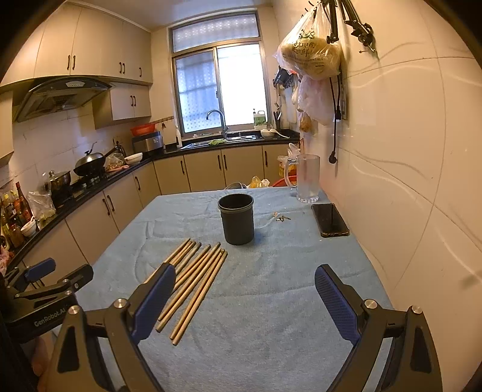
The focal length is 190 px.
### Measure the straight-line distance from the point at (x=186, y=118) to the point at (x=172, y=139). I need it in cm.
32.9 centimeters

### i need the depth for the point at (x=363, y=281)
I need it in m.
0.293 meters

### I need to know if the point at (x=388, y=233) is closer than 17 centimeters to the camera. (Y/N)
N

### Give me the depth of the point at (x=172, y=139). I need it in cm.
208.0 centimeters

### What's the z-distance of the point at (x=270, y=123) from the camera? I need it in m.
1.979 meters

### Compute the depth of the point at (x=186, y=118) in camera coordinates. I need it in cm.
209.0 centimeters

